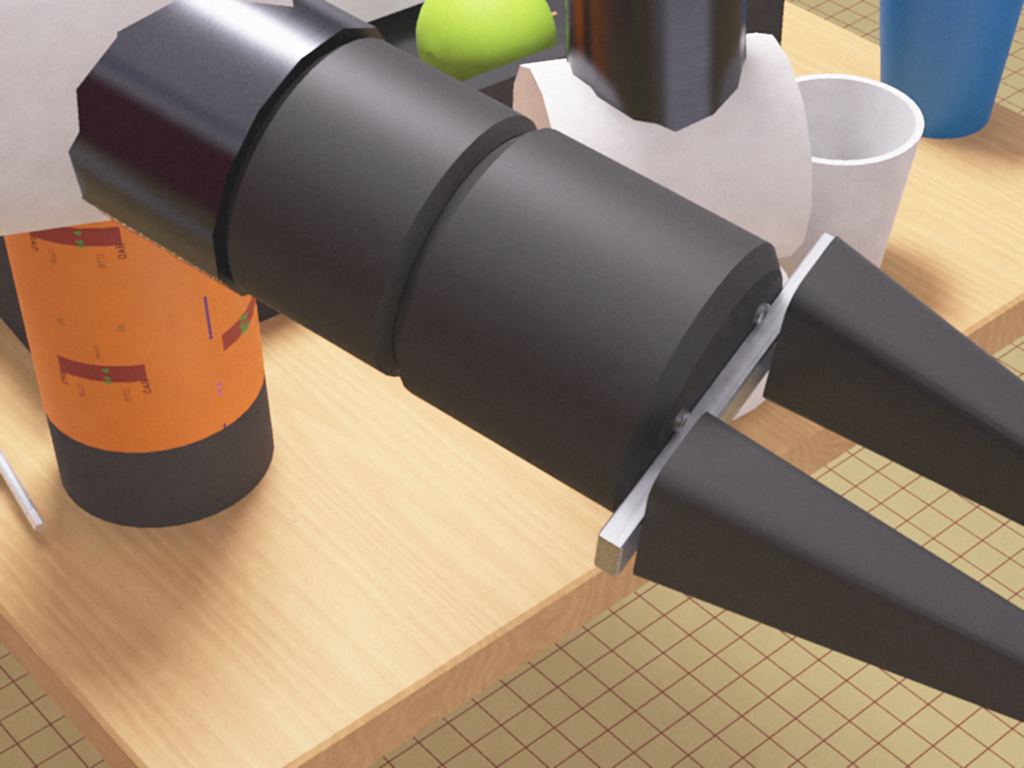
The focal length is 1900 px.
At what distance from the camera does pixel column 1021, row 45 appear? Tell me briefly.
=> 246.8 cm, roughly.
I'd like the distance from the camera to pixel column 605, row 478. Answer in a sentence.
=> I'd say 39.5 cm.
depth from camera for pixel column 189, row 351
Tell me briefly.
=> Estimated at 70.0 cm.
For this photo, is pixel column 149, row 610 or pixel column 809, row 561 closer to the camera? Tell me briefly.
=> Pixel column 809, row 561, it seems.
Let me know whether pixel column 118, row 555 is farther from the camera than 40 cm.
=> Yes
